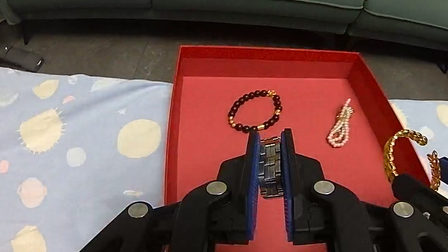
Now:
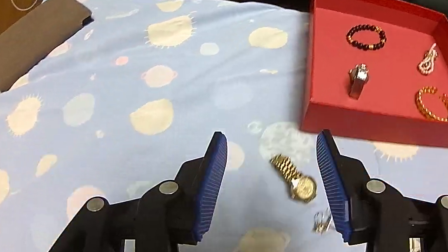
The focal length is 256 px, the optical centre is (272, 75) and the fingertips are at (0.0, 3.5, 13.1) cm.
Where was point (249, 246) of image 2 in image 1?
out of view
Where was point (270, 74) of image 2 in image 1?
[135, 197]
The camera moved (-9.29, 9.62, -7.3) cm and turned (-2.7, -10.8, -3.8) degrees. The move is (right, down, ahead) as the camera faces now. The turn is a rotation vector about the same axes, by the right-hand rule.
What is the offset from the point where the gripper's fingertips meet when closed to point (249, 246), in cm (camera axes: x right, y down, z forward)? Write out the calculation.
In image 1: out of view, so can't triangulate
Depth by eye ≈ 16.4 cm
Right of the camera ≈ -1.8 cm
Down from the camera ≈ 13.1 cm
Offset = (right, down, depth) - fingertips = (-1.8, 13.1, 16.4) - (0.0, 3.5, 13.1) = (-1.8, 9.6, 3.3) cm
Between the fingers? no
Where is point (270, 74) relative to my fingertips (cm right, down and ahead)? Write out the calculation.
In image 1: (135, 197)
Lens distortion: too large to triangulate
Depth by eye ≈ 29.3 cm
Right of the camera = (x - centre x) * depth / focal length = (270 - 272) * 29.3 / 256 = -0.2 cm
Down from the camera = (y - centre y) * depth / focal length = (74 - 75) * 29.3 / 256 = -0.1 cm
Offset = (right, down, depth) - fingertips = (-0.2, -0.1, 29.3) - (0.0, 3.5, 13.1) = (-0.2, -3.6, 16.2) cm
Between the fingers? no
